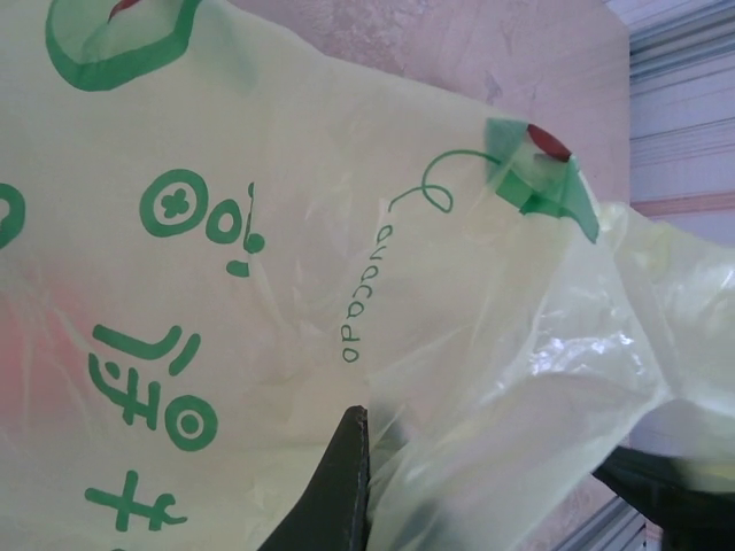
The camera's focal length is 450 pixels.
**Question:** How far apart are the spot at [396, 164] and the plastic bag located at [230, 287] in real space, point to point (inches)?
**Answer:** ~5.0 inches.

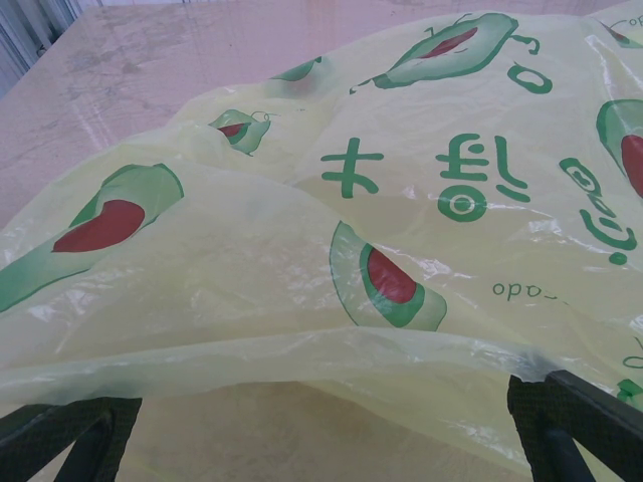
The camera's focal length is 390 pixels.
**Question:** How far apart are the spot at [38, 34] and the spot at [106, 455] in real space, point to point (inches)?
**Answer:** ~18.5 inches.

